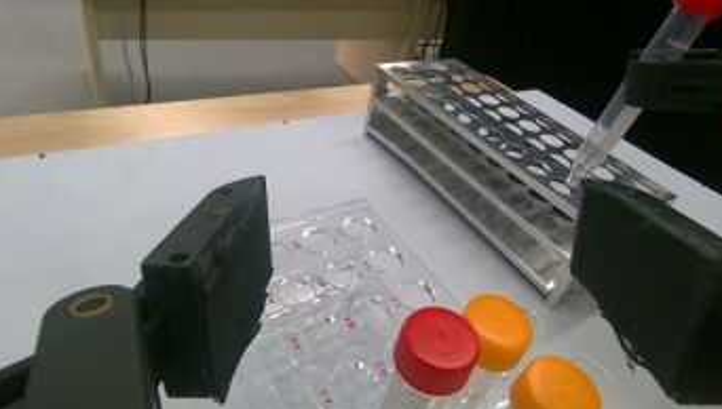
what is distance of point (410, 15) to the camera
Answer in a sentence. Point (410, 15) appears at a camera distance of 178.5 centimetres.
Camera distance of point (188, 112)? Answer in a sentence. The range from the camera to point (188, 112) is 47.1 centimetres.
How far away does point (317, 83) sit from the point where this was shot? Answer in a sentence. In camera coordinates, point (317, 83) has a depth of 221.9 centimetres.
Point (136, 239) and point (378, 401): which one is nearer to the camera? Answer in a sentence. Of point (378, 401) and point (136, 239), the one nearer the lens is point (378, 401).
Quick one: depth of point (319, 401)? Answer in a sentence. The z-distance from the camera to point (319, 401) is 15.9 centimetres.
